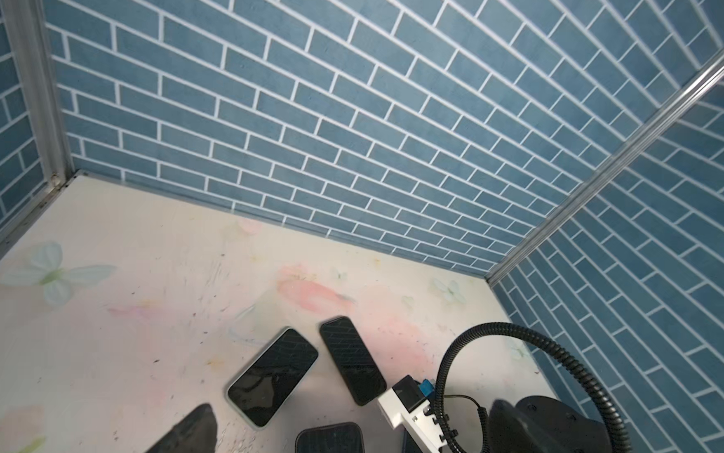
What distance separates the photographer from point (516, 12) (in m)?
0.55

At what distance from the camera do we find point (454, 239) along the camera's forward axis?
0.88 m

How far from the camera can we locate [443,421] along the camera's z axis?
0.882 feet

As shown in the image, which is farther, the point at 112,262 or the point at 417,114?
the point at 417,114

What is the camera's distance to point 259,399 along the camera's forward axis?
0.37 metres

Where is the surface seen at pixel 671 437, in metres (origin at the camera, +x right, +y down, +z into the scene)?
(0.648, 0.412, 0.571)

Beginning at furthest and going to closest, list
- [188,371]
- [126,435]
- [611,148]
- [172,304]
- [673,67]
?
[611,148], [673,67], [172,304], [188,371], [126,435]

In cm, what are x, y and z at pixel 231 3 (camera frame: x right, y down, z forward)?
(-20.0, -31.4, 44.6)

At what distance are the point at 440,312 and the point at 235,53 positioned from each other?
0.69 meters

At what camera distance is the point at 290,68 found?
51.3 centimetres

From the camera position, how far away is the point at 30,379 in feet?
0.93

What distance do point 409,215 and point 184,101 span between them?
1.843 ft

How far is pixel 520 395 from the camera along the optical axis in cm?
65.0

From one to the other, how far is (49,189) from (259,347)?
44.5 centimetres

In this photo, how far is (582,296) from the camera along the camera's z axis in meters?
0.78

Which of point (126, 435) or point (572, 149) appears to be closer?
point (126, 435)

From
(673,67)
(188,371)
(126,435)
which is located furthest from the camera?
(673,67)

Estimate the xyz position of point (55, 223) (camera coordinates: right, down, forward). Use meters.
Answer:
(-0.489, -0.004, 0.422)

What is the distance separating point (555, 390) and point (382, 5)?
96.3 cm

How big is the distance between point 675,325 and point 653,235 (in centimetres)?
19.6

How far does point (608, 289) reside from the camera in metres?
0.73

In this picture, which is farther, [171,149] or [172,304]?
[171,149]

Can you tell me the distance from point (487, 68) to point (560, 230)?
1.809 feet
